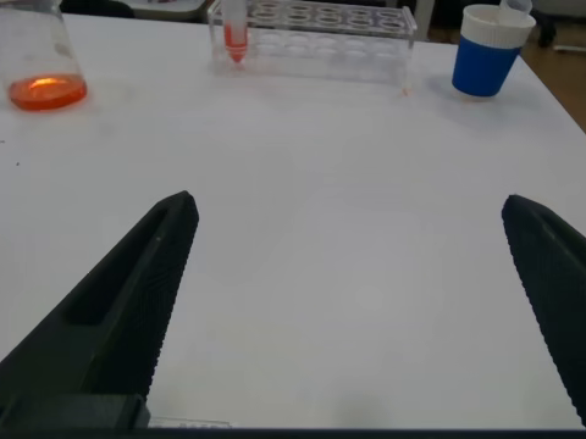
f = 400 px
Q1. From this vantage point, how far off is the point at (497,115)?
A1. 45.0 cm, roughly.

Q2. Estimate how far the point at (227,279) lies from the point at (497,115) in the physical scene.
A2. About 37.2 cm apart.

Q3. between the point at (227,279) and the point at (446,394) which is further from camera
A3. The farther one is the point at (227,279).

Q4. Give me the depth of the point at (5,256).
A4. It's about 28.8 cm away.

Q5. Is the point at (128,133) out past 24 cm from the camera? Reply YES or NO.
A5. YES

Q6. how far away is the point at (451,242) from the camera in this shot
A6. Around 30.4 cm.

Q7. What's the camera depth reading for the point at (486,326)?
A7. Roughly 25.1 cm from the viewpoint.

